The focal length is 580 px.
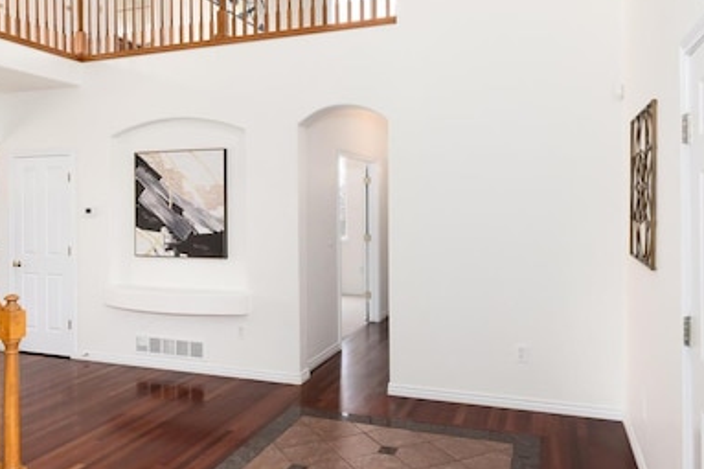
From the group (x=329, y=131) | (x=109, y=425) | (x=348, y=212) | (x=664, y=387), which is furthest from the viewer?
(x=348, y=212)

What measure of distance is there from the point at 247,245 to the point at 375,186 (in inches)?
120

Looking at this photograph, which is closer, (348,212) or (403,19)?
(403,19)

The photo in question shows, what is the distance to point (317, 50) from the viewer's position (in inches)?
197

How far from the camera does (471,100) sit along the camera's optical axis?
4589 mm

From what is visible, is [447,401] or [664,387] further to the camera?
[447,401]

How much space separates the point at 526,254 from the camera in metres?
4.53

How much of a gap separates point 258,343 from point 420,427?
70.3 inches

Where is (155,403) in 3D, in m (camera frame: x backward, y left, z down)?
(-4.65, 1.60, 1.37)

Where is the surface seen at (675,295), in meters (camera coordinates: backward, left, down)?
(-2.58, -1.37, 0.25)

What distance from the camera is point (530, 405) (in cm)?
459

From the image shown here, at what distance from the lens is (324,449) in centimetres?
382

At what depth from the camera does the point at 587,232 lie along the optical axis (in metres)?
4.39

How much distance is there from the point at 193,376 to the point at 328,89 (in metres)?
2.93

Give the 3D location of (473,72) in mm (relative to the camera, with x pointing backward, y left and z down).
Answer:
(-4575, -937, -1268)

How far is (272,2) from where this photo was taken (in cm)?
910

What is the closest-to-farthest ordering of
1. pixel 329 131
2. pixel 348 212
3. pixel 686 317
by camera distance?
pixel 686 317 < pixel 329 131 < pixel 348 212

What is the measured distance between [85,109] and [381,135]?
3968 millimetres

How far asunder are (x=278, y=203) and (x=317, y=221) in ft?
1.99

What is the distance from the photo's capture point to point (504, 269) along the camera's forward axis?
4.59 m

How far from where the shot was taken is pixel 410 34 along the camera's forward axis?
15.5 feet

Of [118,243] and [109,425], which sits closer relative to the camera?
[109,425]

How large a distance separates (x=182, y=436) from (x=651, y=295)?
3.06 metres
